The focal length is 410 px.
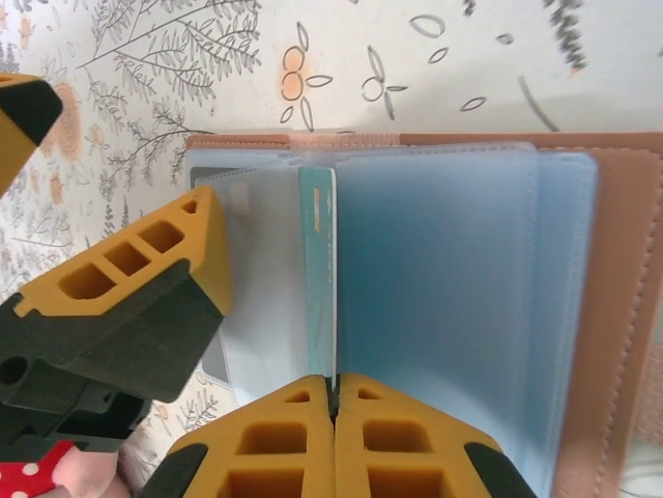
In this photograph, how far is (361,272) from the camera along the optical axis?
0.397ft

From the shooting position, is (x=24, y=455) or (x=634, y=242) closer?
(x=634, y=242)

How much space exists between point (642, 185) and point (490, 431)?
0.222 feet

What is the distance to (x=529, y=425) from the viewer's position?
0.321ft

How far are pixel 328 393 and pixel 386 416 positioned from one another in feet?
0.04

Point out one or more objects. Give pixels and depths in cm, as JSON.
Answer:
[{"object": "teal credit card", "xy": [318, 270], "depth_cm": 11.4}, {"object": "card holder", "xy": [622, 311], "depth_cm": 8.2}]

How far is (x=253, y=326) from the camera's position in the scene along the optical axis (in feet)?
0.49

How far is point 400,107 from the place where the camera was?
10.9cm

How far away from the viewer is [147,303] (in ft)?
0.33

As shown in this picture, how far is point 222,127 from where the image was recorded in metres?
0.16

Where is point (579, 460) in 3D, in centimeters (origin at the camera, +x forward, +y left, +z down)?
(9.3, -5.7, 4.9)

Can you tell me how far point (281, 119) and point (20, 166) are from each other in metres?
0.12

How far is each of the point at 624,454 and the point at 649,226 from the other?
5.0 centimetres

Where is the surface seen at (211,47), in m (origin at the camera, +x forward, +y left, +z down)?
(0.154, 0.046, -0.076)

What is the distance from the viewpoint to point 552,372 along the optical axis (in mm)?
92

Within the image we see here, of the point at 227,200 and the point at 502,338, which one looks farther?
the point at 227,200

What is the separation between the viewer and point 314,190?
4.46 inches

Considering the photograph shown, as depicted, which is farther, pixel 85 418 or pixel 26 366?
pixel 85 418
